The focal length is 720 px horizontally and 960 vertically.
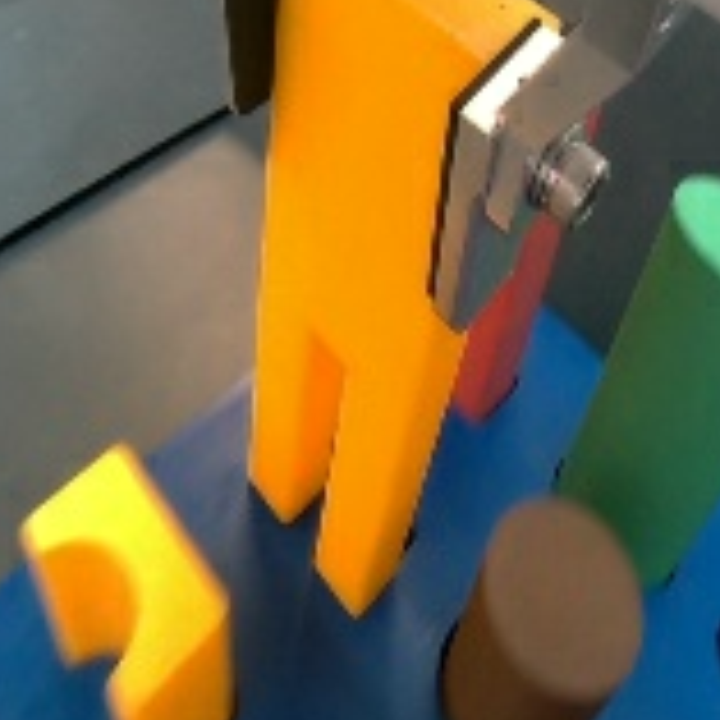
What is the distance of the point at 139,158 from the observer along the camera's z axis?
1.291 feet

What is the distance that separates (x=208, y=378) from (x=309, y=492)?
0.11 m

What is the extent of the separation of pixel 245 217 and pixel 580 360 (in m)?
0.18

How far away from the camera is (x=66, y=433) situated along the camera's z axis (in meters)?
0.30

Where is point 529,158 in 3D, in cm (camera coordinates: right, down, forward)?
(2.4, -2.1, 10.1)

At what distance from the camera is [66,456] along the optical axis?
0.978 feet

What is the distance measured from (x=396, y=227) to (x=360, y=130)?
0.02 metres

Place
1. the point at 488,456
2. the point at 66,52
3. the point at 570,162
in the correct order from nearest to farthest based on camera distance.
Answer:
the point at 570,162 → the point at 488,456 → the point at 66,52

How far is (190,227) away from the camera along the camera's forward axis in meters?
0.38

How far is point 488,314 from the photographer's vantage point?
244 mm

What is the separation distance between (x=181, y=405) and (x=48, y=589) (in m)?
0.14

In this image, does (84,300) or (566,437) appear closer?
(566,437)

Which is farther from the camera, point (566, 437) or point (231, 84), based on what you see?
point (566, 437)

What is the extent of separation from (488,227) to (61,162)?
307mm

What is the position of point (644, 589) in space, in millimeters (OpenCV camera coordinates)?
(95, 57, 246)

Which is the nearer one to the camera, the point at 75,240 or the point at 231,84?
the point at 231,84

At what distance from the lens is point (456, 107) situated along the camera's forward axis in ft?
0.36

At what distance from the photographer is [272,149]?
158 mm

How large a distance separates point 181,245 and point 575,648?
25.9cm

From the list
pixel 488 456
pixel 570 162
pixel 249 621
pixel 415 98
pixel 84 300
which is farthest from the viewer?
pixel 84 300

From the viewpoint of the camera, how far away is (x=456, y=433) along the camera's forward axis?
26.9cm

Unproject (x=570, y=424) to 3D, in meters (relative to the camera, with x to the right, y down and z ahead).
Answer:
(0.080, 0.018, 0.277)

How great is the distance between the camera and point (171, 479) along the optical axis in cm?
24.4
